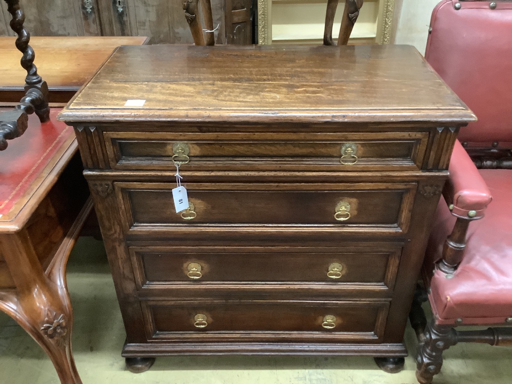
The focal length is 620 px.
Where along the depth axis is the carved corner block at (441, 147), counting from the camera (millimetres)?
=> 1295 millimetres
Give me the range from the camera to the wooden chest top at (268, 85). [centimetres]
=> 137.7 centimetres
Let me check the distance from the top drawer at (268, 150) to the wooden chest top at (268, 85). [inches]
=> 6.3 inches
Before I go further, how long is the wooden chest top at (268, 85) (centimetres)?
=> 86.0 centimetres
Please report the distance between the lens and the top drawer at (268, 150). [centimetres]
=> 131.8 centimetres
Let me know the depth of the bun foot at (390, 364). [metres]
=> 1.659 metres
